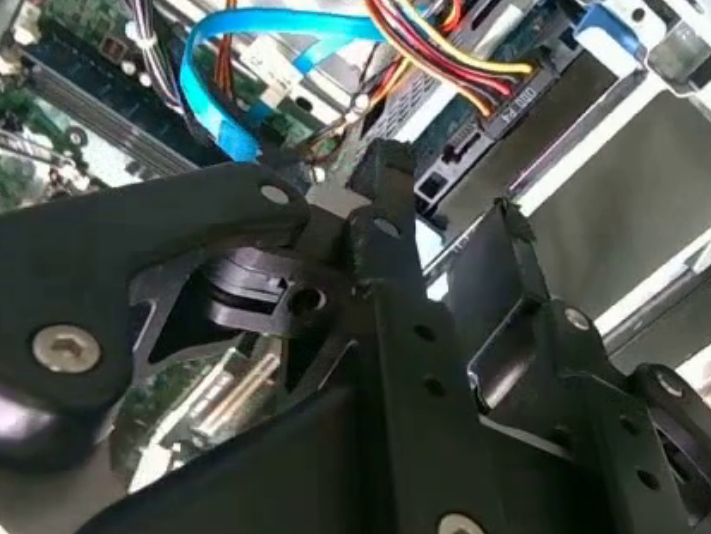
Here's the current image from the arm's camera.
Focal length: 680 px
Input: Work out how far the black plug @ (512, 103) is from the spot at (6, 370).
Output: 13.9 cm
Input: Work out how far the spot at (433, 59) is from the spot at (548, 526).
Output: 12.8 cm
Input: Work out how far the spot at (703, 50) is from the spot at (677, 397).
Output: 10.4 cm
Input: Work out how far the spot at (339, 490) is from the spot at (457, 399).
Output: 1.9 cm
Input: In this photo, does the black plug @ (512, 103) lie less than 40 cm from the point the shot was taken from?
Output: yes
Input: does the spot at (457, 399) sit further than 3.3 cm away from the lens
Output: yes
